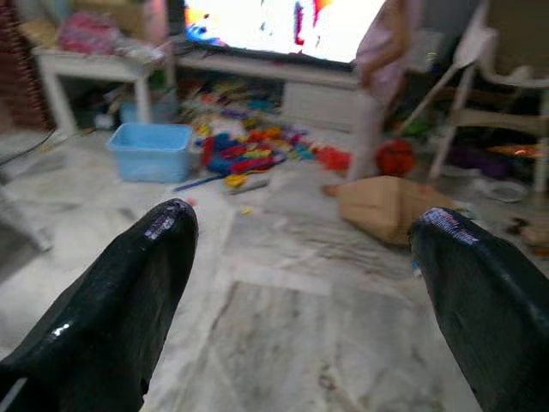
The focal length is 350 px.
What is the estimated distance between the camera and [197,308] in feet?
3.358

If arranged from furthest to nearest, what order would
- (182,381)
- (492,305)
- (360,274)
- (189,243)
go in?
(360,274) → (182,381) → (189,243) → (492,305)

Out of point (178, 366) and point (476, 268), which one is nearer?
point (476, 268)

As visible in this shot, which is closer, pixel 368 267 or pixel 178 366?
pixel 178 366

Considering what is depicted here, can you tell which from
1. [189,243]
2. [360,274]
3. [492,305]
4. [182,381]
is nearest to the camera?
[492,305]

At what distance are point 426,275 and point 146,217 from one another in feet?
0.253

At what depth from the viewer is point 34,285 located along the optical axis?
1046 millimetres

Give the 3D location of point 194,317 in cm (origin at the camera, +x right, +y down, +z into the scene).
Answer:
(-22.7, 33.4, 100.2)

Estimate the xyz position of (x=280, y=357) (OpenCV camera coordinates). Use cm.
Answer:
(2.1, 41.6, 92.4)

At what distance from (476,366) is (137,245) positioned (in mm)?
77

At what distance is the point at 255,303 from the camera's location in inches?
41.50

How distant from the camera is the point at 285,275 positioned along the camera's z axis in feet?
3.773

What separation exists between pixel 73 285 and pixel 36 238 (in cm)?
131.4

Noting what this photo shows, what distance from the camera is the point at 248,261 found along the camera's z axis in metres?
1.191

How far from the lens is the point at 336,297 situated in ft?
3.588

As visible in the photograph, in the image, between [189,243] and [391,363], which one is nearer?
[189,243]

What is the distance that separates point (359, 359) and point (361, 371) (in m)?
0.032

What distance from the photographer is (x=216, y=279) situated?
3.662 ft

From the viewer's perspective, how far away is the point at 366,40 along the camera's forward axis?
49.21 inches

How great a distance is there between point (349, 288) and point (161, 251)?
111.8 cm

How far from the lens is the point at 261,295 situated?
3.540ft

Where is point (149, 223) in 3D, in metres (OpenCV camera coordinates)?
(-0.028, 0.005, 0.080)

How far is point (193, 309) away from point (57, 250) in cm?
53.6
